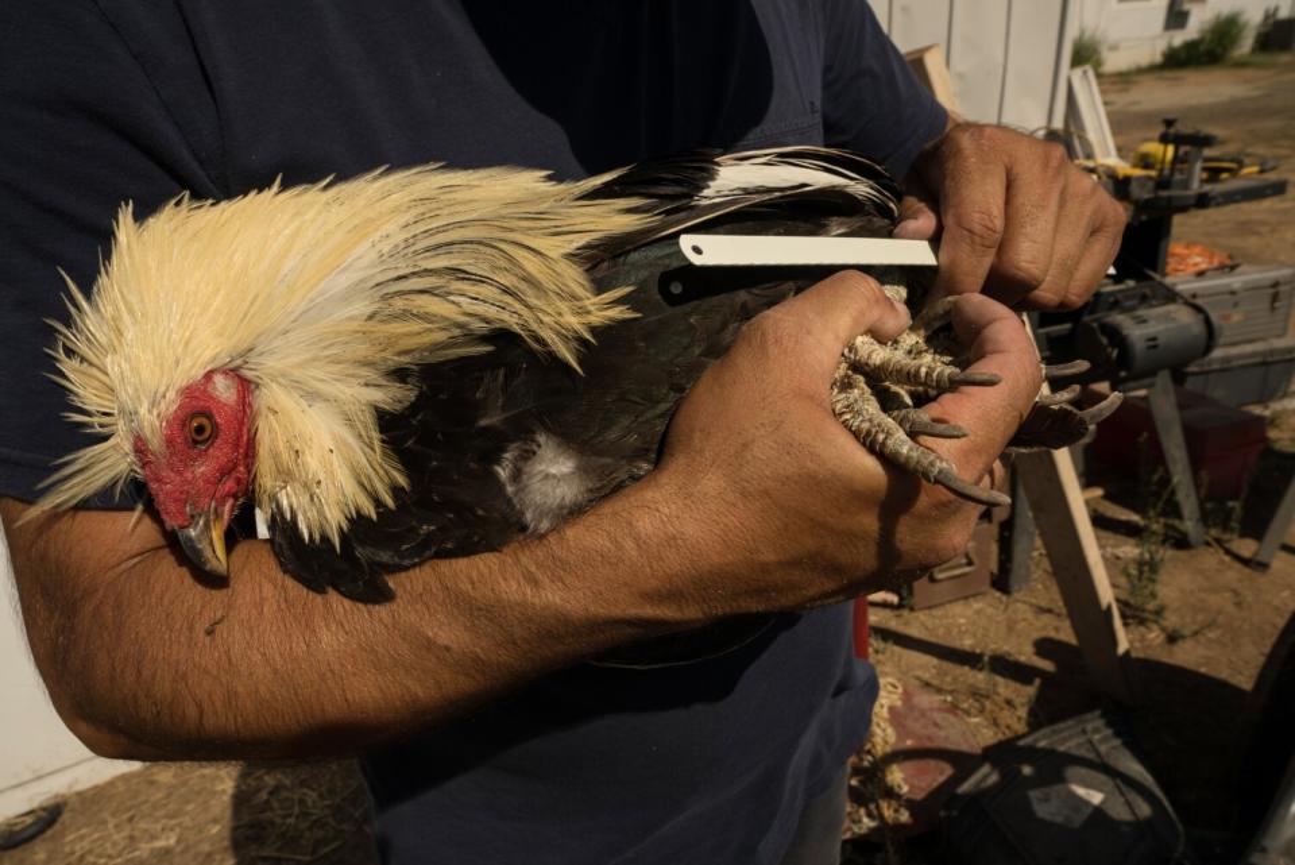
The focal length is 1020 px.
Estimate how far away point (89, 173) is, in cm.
48.6
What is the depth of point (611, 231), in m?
0.55
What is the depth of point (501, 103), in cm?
56.9
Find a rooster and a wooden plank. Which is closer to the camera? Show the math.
Rooster: at (425, 350), depth ≈ 52.4 cm
Wooden plank: at (1078, 568), depth ≈ 141.3 cm
Depths: 52.4 < 141.3
Closer: rooster
